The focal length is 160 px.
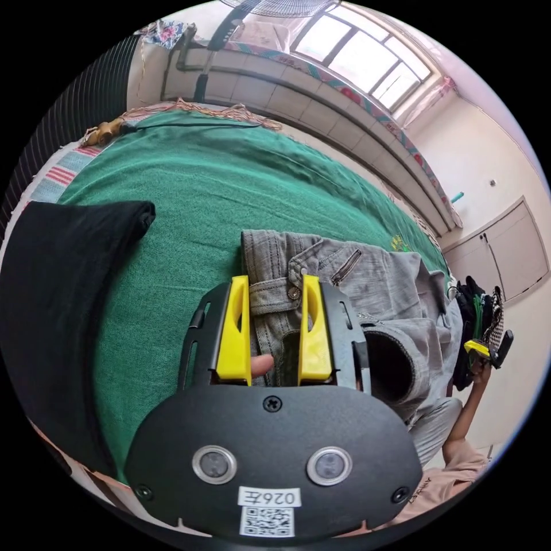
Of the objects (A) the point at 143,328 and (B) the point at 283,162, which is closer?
(A) the point at 143,328

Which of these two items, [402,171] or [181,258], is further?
[402,171]

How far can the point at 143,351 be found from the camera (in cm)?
14.0

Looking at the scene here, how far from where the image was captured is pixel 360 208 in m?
0.458

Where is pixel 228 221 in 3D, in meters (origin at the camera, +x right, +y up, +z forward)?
(-0.077, 0.093, 0.244)

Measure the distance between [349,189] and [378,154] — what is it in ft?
3.953

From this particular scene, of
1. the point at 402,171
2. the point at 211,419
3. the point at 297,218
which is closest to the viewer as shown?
the point at 211,419

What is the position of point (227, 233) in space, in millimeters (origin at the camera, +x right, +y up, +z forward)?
(-75, 71, 236)

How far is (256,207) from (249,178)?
91mm

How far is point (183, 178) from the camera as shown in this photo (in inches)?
9.43

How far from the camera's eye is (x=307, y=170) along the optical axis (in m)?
0.395

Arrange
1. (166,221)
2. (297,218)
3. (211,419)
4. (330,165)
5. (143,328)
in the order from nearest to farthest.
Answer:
1. (211,419)
2. (143,328)
3. (166,221)
4. (297,218)
5. (330,165)

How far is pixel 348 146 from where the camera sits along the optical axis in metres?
1.008

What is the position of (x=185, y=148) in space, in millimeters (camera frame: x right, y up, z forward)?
(-215, 309, 270)

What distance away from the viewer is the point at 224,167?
0.290 metres

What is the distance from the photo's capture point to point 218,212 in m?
0.243

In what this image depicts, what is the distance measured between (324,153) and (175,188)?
607 millimetres

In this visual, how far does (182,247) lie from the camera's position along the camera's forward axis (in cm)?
20.2

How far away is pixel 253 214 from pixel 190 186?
0.430 feet

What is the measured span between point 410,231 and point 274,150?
2.305 ft

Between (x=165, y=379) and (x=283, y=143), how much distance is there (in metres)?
0.598

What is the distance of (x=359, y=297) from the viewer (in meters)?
0.288

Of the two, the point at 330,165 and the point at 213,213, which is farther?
the point at 330,165
